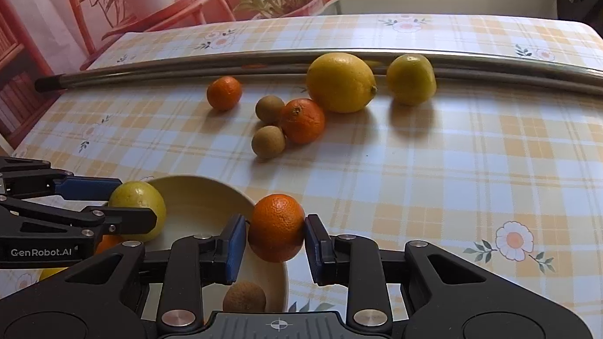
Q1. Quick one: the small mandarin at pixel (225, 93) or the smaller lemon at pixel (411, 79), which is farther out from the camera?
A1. the small mandarin

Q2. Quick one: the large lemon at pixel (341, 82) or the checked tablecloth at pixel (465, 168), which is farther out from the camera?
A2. the large lemon

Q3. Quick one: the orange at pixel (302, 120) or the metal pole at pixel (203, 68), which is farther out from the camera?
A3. the metal pole

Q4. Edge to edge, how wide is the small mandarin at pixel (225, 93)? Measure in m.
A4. ~0.039 meters

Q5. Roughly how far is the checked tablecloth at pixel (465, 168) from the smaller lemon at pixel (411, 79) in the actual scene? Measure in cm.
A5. ~8.8 centimeters

